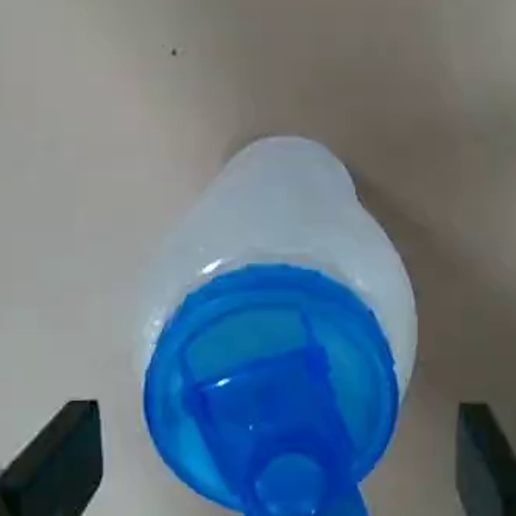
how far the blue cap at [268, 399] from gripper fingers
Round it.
around 2 cm
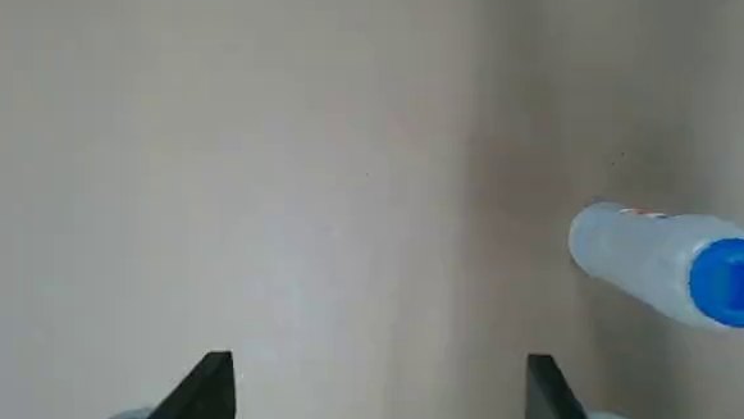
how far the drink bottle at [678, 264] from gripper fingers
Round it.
around 31 cm
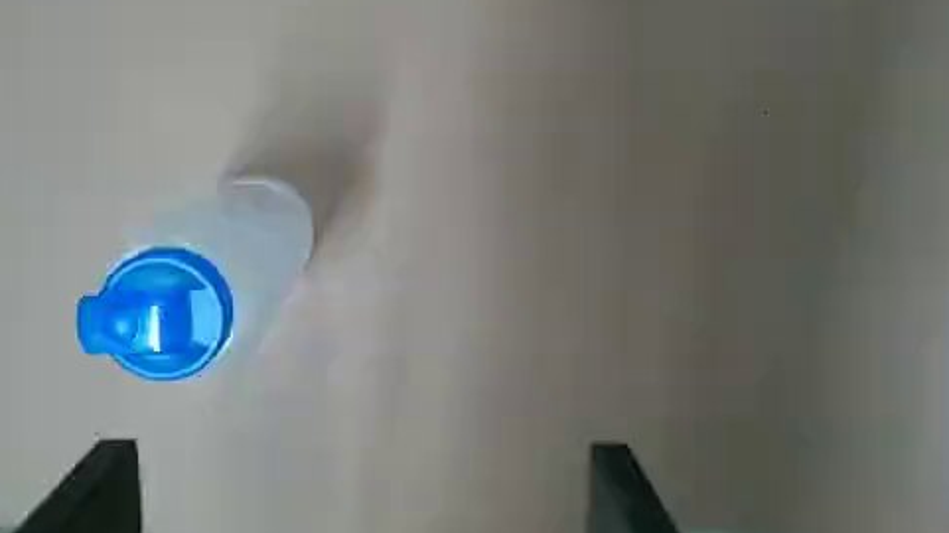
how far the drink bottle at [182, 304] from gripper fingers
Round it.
around 22 cm
